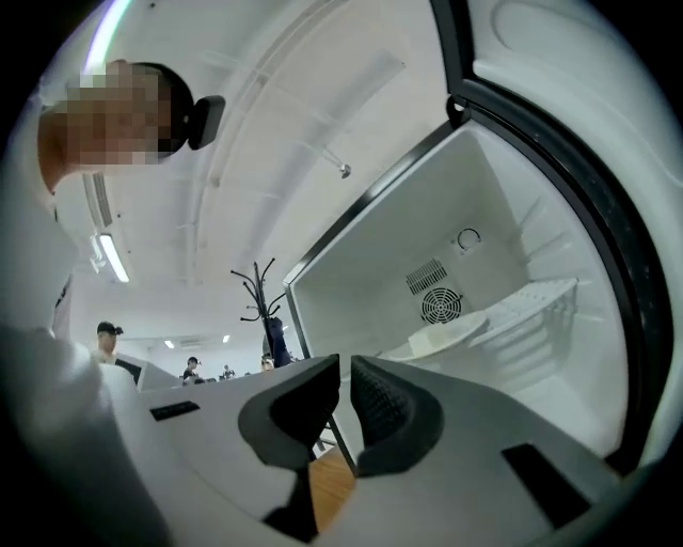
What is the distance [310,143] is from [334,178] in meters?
0.916

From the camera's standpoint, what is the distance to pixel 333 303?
0.370 meters

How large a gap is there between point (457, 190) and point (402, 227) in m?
0.116

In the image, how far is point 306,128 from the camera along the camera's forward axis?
2264 mm

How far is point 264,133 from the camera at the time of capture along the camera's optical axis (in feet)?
6.522

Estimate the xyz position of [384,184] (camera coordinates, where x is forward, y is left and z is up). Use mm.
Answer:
(206, -59, 126)

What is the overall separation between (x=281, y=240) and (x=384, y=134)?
339.8cm

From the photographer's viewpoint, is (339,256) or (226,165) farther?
(226,165)

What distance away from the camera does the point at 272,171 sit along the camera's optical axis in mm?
2561

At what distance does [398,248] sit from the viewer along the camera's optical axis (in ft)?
1.078

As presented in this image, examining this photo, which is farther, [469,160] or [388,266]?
[388,266]

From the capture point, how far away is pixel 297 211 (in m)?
3.510

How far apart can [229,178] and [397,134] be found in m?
3.416

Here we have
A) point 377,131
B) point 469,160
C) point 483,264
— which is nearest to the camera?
point 469,160

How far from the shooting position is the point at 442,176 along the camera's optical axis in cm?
19.5

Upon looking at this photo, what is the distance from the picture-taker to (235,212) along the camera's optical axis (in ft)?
9.079

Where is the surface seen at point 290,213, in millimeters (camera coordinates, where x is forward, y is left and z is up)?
(3474, 1188, 1390)
